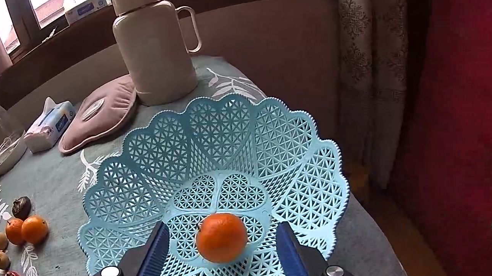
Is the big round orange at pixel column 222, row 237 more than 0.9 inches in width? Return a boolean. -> true
